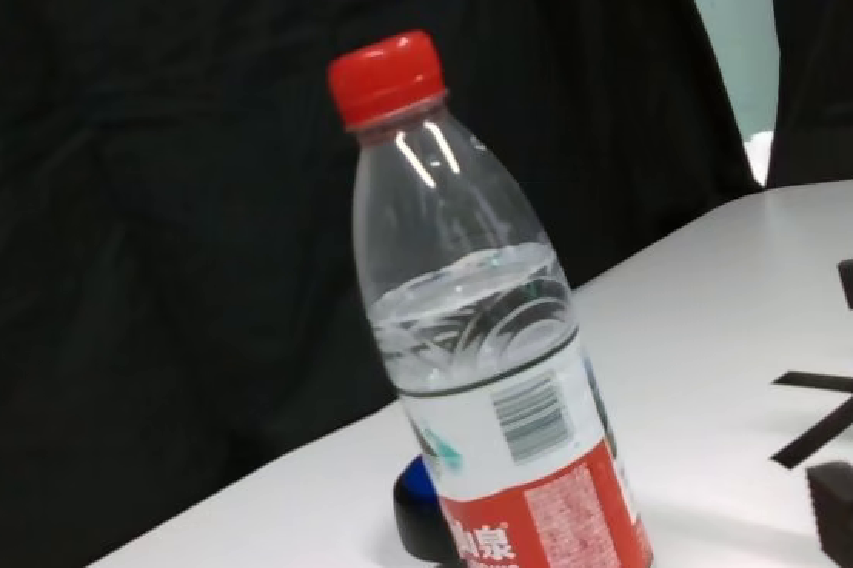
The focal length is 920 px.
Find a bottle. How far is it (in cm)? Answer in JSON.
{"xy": [467, 294], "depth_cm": 27.2}
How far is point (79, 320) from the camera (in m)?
0.577
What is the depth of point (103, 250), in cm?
58.6
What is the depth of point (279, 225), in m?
0.634
